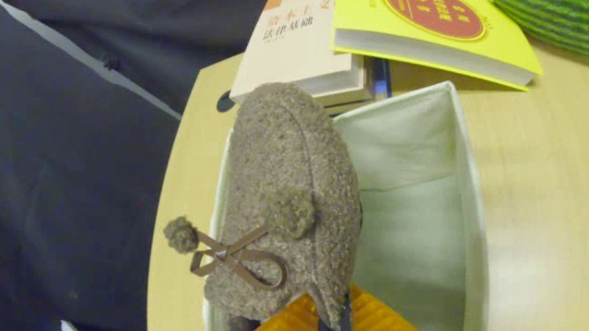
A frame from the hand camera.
Query: camera to the light wooden table at (561, 136) distance pls
Result: The light wooden table at (561, 136) has a depth from the camera of 25.9 centimetres.
Query: camera to the yellow book at (432, 21) distance pls
Result: The yellow book at (432, 21) has a depth from the camera of 28.8 centimetres.
Query: camera to the surface at (450, 242) distance pls
Result: The surface at (450, 242) has a depth from the camera of 28.1 centimetres.
Query: camera to the surface at (374, 16) distance pls
Result: The surface at (374, 16) has a depth from the camera of 28.6 centimetres.
Query: camera to the surface at (300, 298) distance pls
Result: The surface at (300, 298) has a depth from the camera of 12.5 centimetres.
Query: camera to the surface at (512, 191) distance pls
Result: The surface at (512, 191) has a depth from the camera of 27.2 centimetres.
